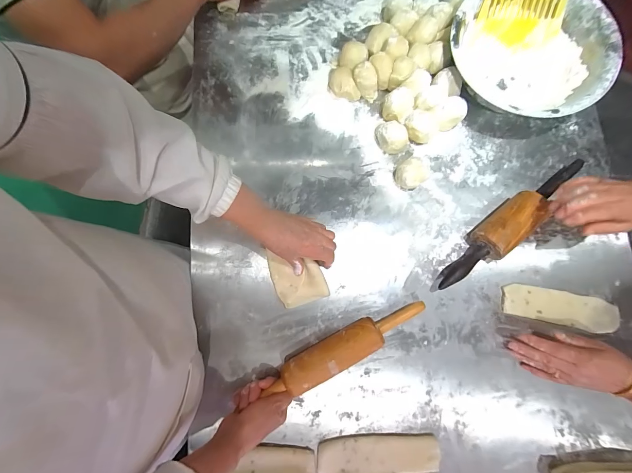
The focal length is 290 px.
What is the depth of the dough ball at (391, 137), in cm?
54.8
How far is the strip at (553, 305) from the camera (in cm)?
50.5
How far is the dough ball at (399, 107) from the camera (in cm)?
56.4
